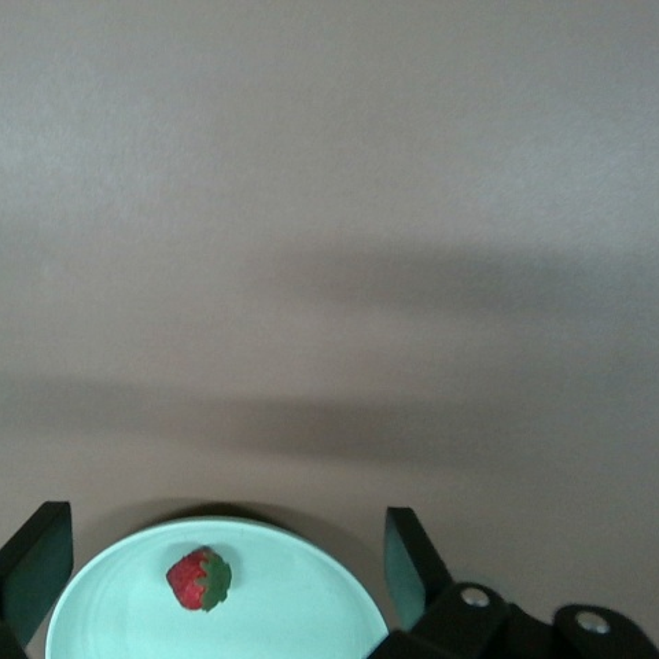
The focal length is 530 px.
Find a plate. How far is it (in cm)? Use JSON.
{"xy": [295, 604], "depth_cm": 31.2}
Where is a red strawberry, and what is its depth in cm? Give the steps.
Pixel: (198, 580)
Opposite edges: (177, 597), (225, 563)
Span in pixels = √((225 − 177)² + (597 − 563)²) = 59 px
Real span ≈ 3.1 cm
Distance from the camera = focal length × real span / span in pixels = 530 × 3.1 / 59 = 27.8 cm
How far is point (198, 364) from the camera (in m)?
0.29
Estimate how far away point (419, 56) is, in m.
0.25
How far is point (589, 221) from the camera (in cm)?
26.4
